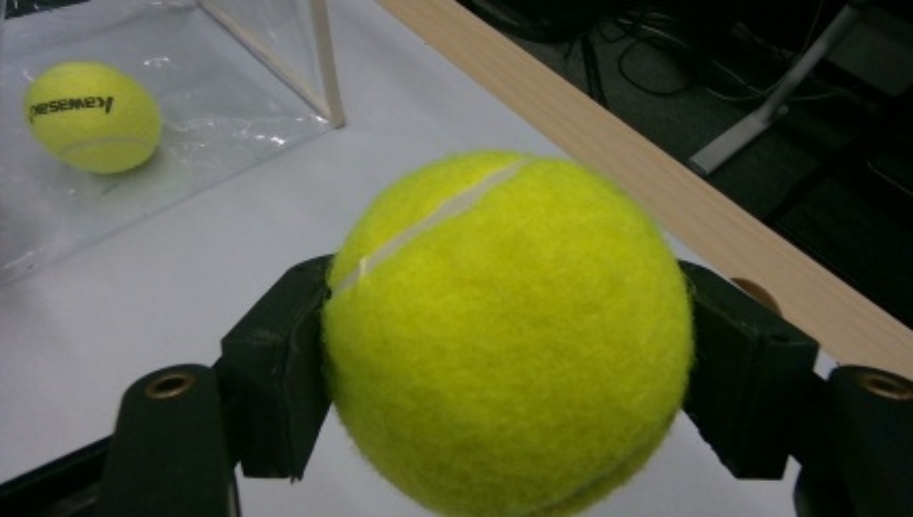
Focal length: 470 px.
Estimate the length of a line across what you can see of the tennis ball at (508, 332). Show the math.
Real size ~ 5.9 cm
Opposite edges: (326, 339), (690, 327)
Size in pixels = sqrt((690 - 326)**2 + (339 - 327)**2) = 364 px
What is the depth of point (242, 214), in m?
0.31
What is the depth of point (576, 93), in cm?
44.8
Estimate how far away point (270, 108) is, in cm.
36.1
